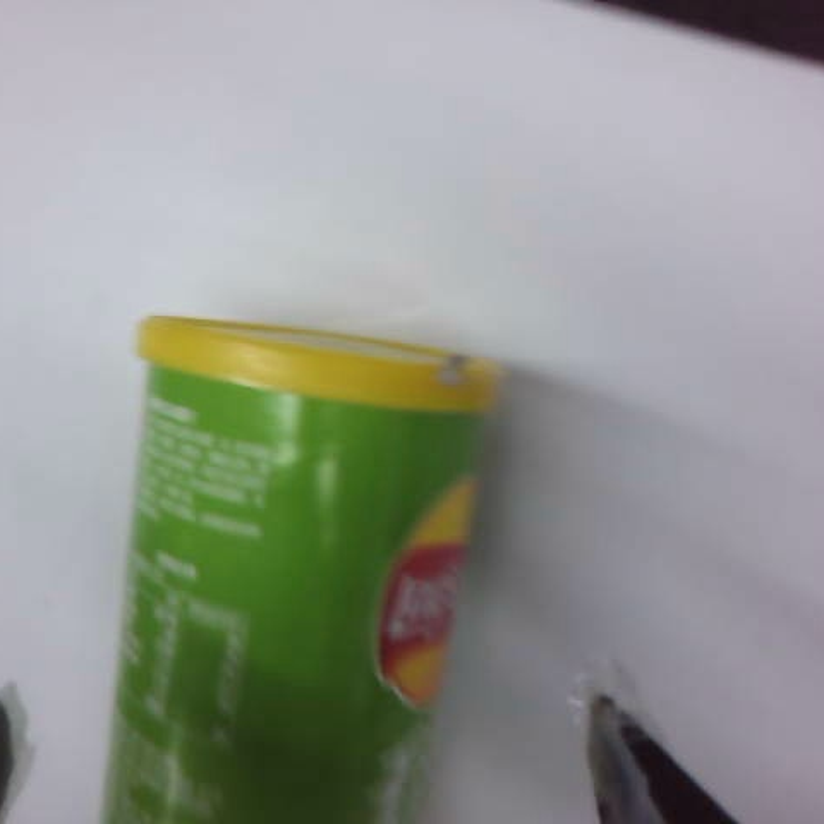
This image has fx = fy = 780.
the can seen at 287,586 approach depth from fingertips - 3.0 cm.
